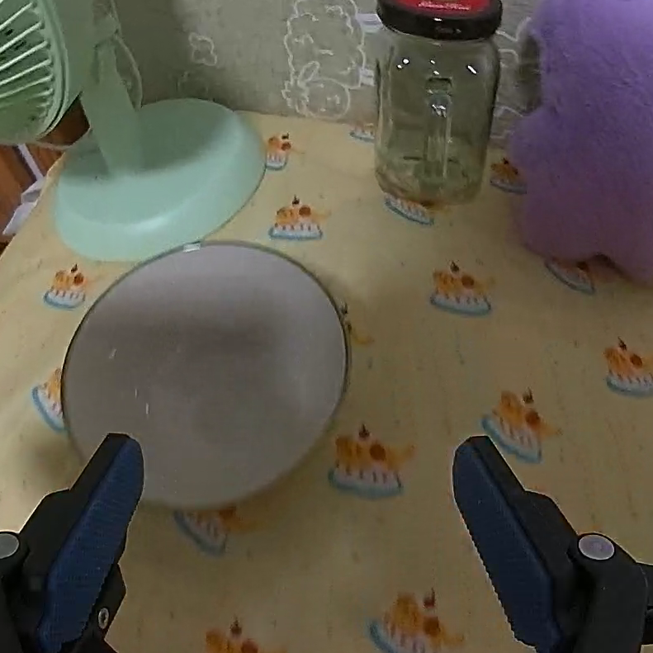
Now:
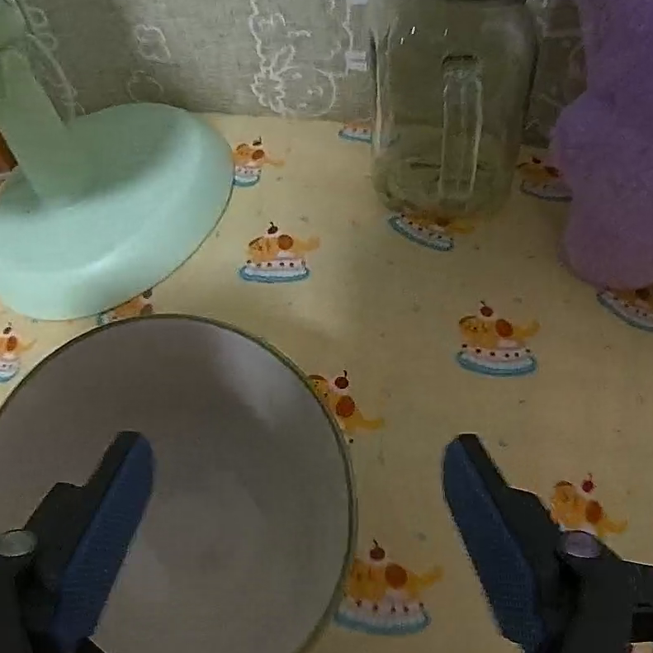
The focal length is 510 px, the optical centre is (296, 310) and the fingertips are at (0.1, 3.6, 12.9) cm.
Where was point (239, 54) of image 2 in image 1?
[274, 64]
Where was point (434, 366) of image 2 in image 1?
[413, 305]
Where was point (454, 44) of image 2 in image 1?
[436, 70]
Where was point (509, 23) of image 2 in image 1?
[477, 56]
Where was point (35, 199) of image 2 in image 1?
[103, 167]
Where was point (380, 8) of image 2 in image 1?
[385, 40]
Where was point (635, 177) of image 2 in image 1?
[575, 174]
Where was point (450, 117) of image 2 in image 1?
[430, 123]
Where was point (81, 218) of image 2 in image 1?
[142, 185]
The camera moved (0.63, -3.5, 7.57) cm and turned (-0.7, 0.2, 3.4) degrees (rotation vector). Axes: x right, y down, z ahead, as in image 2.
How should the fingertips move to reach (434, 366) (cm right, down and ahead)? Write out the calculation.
In image 1: (413, 305)
Lens distortion: small
Corrected for the turn = (413, 305) rotated by (0.7, -0.2, -3.4) degrees = (410, 292)
Disparity in y = 292 - 366 = -74 px
Pixels from centre = 292 - 310 = -18 px
Depth = (focal length · move down - pixels from centre · move ahead) / disparity = (510 · (-3.5) - (-18) · 7.57) / (-74) = (-1785 - (-136.26)) / (-74) = -1648.74 / (-74) = 22.3 cm
Right of the camera ≈ 6.2 cm
Down from the camera ≈ 2.5 cm
Offset = (right, down, depth) - fingertips = (6.2, 2.5, 22.3) - (0.1, 3.6, 12.9) = (6.1, -1.1, 9.4) cm
Would closing now pinch that exact spot? no
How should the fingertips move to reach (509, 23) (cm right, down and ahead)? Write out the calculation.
In image 1: (477, 56)
Lens distortion: too large to triangulate
Depth by eye ≈ 16.1 cm
Right of the camera ≈ 8.2 cm
Down from the camera ≈ -11.1 cm
Offset = (right, down, depth) - fingertips = (8.2, -11.1, 16.1) - (0.1, 3.6, 12.9) = (8.1, -14.7, 3.2) cm
Would closing now pinch that exact spot? no
